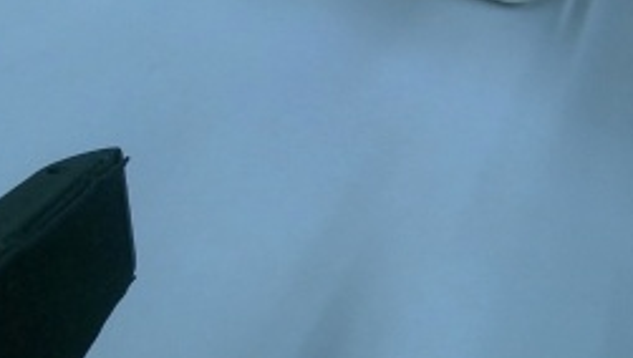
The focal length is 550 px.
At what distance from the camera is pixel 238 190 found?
21.9 cm

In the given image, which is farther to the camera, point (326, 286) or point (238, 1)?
point (238, 1)

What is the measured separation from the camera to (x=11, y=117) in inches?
9.46

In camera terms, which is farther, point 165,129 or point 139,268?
point 165,129

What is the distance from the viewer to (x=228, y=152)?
0.758 ft

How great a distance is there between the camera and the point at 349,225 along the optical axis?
8.28 inches

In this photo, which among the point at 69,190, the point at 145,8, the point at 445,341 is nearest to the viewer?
the point at 69,190

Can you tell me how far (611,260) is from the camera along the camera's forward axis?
202 mm

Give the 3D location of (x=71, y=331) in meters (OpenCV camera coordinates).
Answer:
(-0.033, 0.020, 0.077)

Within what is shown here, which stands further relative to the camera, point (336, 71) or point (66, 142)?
point (336, 71)

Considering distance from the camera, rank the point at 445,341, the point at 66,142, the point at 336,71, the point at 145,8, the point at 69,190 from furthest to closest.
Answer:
1. the point at 145,8
2. the point at 336,71
3. the point at 66,142
4. the point at 445,341
5. the point at 69,190

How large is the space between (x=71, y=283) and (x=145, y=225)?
0.448 feet

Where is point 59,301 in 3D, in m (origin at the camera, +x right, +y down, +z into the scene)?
(-0.033, 0.016, 0.073)

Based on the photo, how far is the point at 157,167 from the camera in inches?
8.87

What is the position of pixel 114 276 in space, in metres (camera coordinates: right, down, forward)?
(-0.031, 0.015, 0.086)

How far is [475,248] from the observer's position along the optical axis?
0.673 feet

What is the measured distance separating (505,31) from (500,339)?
6.81 inches

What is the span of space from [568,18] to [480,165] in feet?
0.424

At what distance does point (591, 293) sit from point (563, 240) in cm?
2.2

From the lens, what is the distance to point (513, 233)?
0.687 feet

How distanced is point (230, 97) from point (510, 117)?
129 millimetres

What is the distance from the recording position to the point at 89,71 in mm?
259

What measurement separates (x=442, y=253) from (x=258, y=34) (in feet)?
0.490
